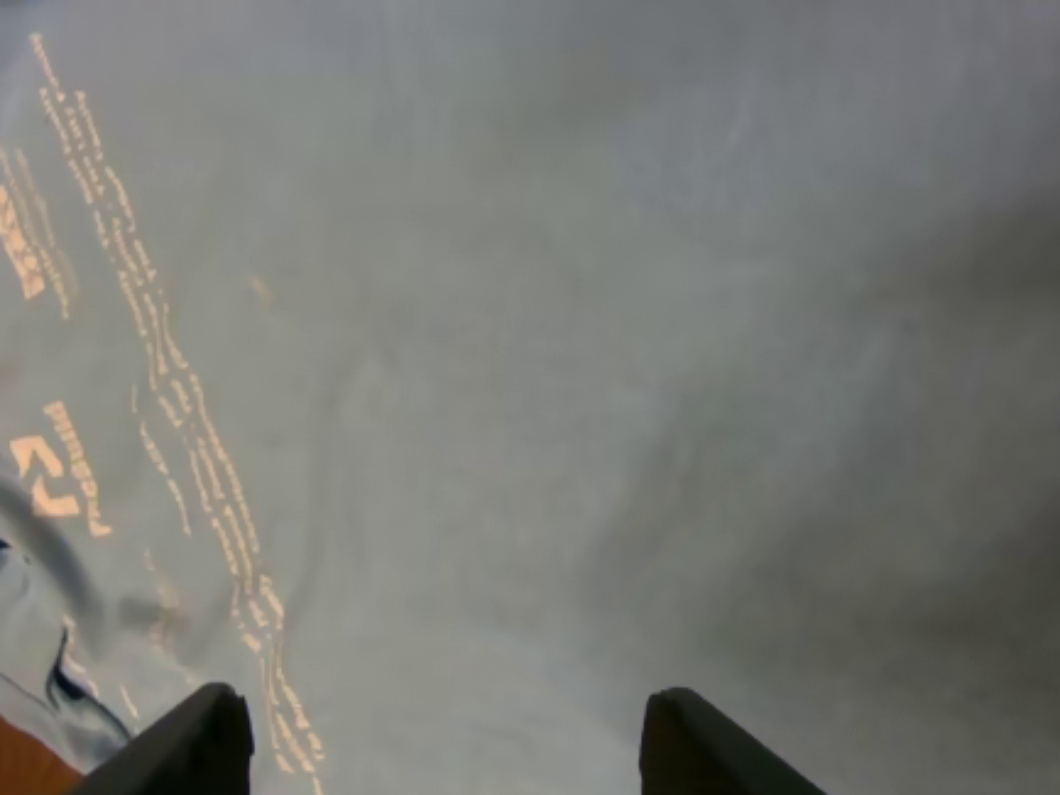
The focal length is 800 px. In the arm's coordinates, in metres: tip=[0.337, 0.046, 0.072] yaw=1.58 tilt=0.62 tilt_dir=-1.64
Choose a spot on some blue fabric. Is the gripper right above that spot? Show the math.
Blue fabric: pixel (649, 368)
Going straight down, the gripper lands at: (685, 489)
Offset right in the picture ≈ -0.010 m
Offset up in the picture ≈ 0.023 m
Picture right, in the arm's axes = (cos(yaw), sin(yaw)) = (cos(1.58), sin(1.58)) = (-0.009, 1.000)
Picture up, in the arm's axes = (-sin(yaw), cos(yaw)) = (-1.000, -0.009)
Move = offset right * picture right + offset up * picture up = -0.010 * (-0.009, 1.000) + 0.023 * (-1.000, -0.009) = (-0.023, -0.010) m
Target = tip + move = (0.337, 0.046) + (-0.023, -0.010) = (0.314, 0.036) m
Distance to move = sqrt((-0.023)^2 + (-0.010)^2) = 0.025 m
Lined up (within 0.02 m)? 0.025 >= 0.02, so no
